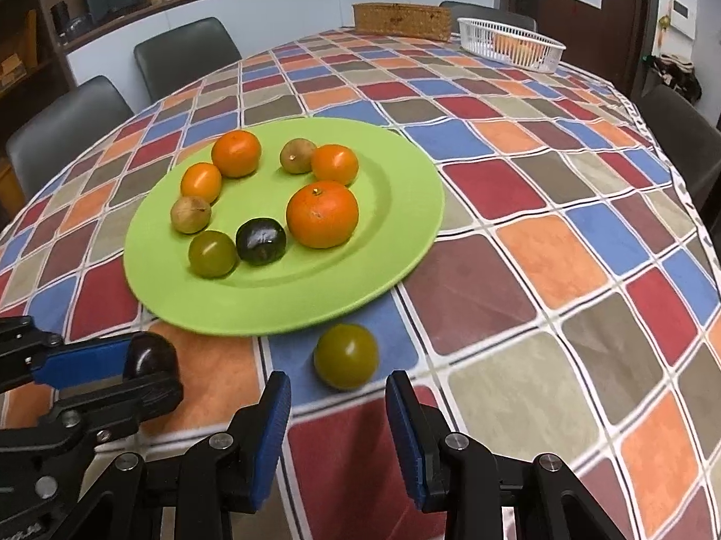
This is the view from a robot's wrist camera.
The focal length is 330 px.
the loose green fruit at (347,356) to the plate at (402,224) dist: 8.7 cm
the wicker box at (402,20) to the dark plum at (150,354) dist: 90.3 cm
the loose green fruit at (347,356) width (real): 2.9 cm
depth to the dark plum at (150,354): 11.2 cm
farther of the white basket at (481,37) and the wicker box at (402,20): the wicker box
shallower of the plate at (402,224) and the loose green fruit at (347,356): the loose green fruit
